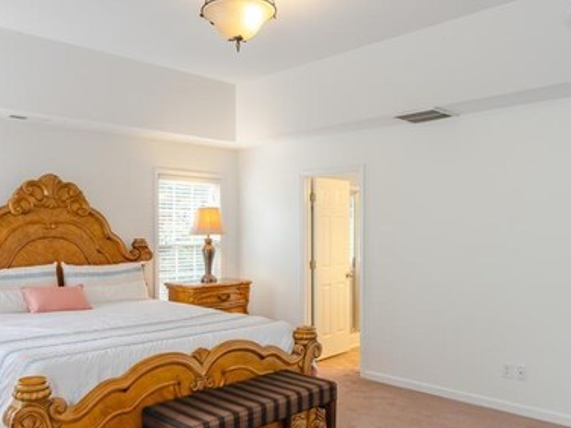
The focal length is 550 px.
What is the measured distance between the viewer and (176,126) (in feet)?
16.5

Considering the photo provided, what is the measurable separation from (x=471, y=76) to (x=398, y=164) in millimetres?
1079

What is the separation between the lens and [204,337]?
3.07 meters

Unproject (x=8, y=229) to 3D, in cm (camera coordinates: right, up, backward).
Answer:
(-217, -12, -412)

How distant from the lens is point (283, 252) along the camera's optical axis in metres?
5.71

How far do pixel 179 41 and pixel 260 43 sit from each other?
0.62m

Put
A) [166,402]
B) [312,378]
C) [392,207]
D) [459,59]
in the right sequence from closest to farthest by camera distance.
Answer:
[166,402], [312,378], [459,59], [392,207]

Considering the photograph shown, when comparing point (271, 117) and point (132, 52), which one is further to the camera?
point (271, 117)

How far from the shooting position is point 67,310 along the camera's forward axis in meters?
3.82

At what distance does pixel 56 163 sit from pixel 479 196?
3447 millimetres

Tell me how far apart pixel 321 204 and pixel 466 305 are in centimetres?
187

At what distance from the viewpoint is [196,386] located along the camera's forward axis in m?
2.90

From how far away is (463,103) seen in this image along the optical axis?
160 inches

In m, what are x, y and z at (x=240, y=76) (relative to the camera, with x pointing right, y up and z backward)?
(-0.44, 1.30, -5.24)

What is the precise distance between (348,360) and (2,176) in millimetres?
3749

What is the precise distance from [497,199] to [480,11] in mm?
1338

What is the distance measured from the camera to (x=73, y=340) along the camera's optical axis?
2.83 meters

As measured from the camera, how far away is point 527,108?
13.5 ft

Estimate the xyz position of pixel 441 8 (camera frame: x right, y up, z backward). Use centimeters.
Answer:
(100, 133, -374)

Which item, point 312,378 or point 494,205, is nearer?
point 312,378

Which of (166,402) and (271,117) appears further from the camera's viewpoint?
(271,117)

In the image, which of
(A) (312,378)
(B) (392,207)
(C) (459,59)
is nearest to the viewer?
(A) (312,378)

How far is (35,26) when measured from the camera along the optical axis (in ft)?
12.5
